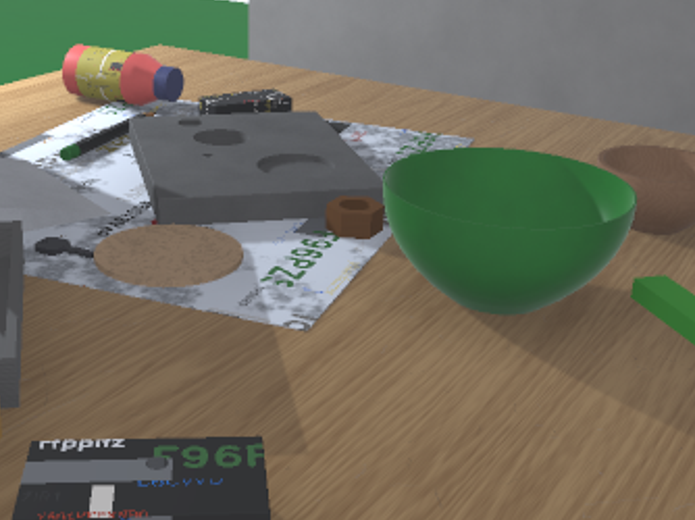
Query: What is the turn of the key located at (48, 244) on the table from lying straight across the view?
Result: 24°.
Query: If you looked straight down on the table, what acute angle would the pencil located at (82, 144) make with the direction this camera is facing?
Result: 19°.
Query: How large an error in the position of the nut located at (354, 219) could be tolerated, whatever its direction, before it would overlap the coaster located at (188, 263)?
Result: 64 millimeters.
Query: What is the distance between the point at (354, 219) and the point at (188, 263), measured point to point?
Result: 113 millimeters.
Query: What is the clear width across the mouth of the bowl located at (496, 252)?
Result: 133 millimeters.
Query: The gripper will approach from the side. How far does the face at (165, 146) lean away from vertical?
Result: 90°.
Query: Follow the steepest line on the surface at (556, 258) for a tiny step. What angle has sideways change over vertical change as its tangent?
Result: 14°.
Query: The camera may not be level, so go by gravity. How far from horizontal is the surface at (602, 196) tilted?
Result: 79°.
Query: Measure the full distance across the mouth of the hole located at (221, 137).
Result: 43 millimeters.
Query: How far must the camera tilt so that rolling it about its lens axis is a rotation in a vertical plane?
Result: 23°.
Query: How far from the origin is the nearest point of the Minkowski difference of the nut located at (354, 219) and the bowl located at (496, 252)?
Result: 43 millimeters.
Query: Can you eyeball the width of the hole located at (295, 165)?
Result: 55 millimeters.
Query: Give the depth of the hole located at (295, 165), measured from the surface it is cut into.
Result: 5 millimeters.
